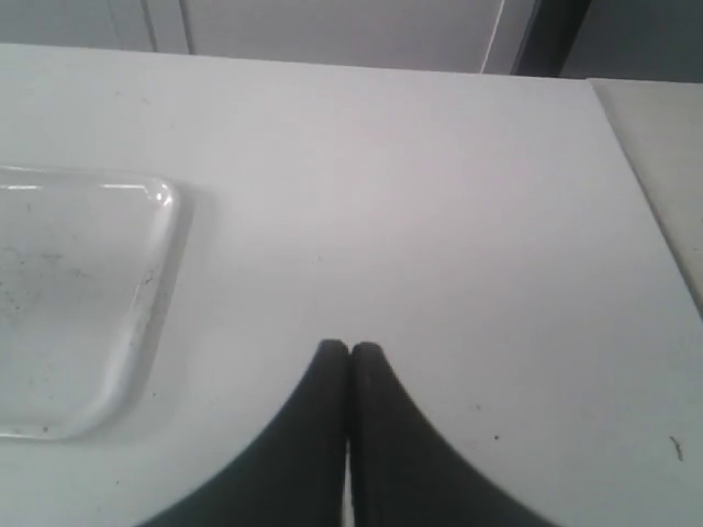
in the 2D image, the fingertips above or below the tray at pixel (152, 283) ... below
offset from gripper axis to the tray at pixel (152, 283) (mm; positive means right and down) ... [-125, 78]
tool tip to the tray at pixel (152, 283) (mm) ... 265
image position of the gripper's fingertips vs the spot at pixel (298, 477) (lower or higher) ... higher
